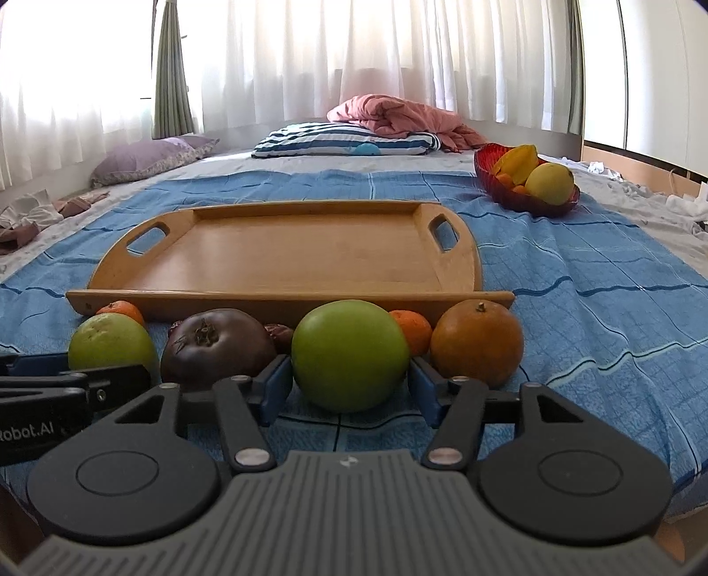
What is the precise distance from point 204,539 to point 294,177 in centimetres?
69.2

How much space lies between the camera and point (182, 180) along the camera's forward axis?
0.703 metres

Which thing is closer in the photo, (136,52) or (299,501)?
(299,501)

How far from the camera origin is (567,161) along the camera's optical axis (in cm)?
122.2

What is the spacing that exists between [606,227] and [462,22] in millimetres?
1561

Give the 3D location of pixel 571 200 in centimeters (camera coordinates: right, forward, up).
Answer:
(38.4, 47.0, 14.2)

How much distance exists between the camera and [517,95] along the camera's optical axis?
1.420 meters

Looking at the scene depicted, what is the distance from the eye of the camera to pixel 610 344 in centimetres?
17.8

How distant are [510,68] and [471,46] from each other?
24.4 centimetres

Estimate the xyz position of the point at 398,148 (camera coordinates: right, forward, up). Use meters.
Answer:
(0.171, 1.101, 0.476)

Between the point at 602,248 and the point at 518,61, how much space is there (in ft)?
5.316

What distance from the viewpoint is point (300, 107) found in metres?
1.573

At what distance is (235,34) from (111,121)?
2.677 feet

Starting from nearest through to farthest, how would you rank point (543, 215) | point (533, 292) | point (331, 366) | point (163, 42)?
point (331, 366) < point (533, 292) < point (543, 215) < point (163, 42)

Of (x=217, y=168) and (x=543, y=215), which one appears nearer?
(x=543, y=215)

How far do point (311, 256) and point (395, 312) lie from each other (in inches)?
5.64

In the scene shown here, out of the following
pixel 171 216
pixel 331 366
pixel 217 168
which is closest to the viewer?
pixel 331 366

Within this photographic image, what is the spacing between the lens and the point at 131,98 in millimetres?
1245

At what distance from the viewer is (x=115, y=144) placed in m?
1.167

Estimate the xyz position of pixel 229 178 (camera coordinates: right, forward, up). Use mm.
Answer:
(-268, 674, 230)

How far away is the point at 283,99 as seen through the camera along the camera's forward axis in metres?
1.554

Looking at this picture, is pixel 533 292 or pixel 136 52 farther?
pixel 136 52

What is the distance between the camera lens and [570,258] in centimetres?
32.2
